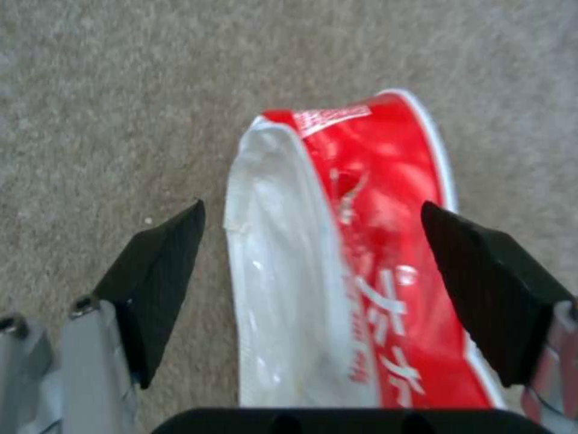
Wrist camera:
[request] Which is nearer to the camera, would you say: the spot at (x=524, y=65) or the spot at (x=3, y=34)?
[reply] spot at (x=3, y=34)
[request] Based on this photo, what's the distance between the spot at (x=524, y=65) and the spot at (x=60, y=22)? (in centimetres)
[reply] 28.7
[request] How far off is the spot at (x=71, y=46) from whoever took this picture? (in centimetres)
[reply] 15.7
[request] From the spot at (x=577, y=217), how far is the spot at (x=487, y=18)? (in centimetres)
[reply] 11.3
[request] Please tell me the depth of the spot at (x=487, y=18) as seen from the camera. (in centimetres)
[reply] 20.0
